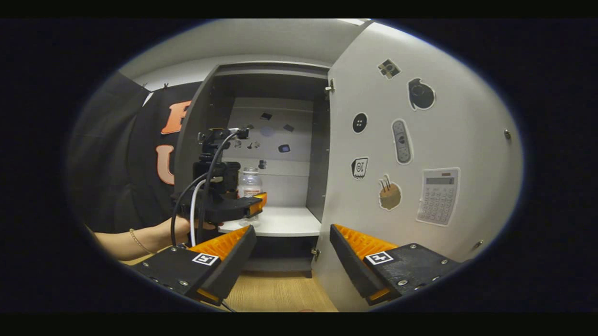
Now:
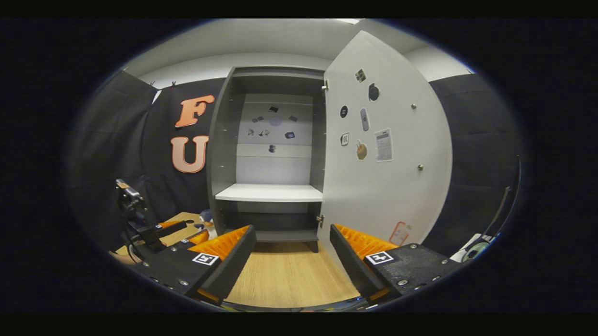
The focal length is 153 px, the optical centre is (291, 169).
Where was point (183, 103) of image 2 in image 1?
[171, 107]
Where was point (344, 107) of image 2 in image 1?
[361, 115]
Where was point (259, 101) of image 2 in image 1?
[250, 106]
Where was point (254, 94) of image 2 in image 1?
[244, 98]
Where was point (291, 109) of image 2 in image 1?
[286, 116]
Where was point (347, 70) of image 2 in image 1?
[362, 66]
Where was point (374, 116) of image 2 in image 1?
[415, 135]
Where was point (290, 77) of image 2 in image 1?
[285, 77]
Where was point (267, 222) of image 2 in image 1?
[256, 248]
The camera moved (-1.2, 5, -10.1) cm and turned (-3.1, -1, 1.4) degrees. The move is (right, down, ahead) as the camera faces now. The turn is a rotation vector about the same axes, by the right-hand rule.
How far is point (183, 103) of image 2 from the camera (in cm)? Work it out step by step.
Match in image 1: (171, 107)
Lens distortion: too large to triangulate
Estimated depth ≈ 71.2 cm
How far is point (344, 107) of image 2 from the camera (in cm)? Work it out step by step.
Match in image 1: (361, 115)
Lens distortion: too large to triangulate
Estimated depth ≈ 31.0 cm
